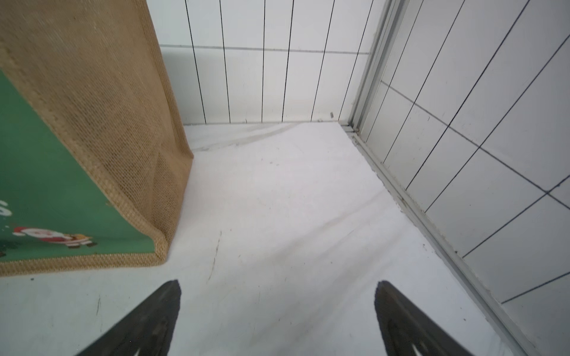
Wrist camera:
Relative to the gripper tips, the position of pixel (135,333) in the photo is lower.
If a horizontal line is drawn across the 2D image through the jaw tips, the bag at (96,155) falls above it.
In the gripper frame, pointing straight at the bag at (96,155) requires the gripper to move up.
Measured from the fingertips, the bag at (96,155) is 0.155 m away.
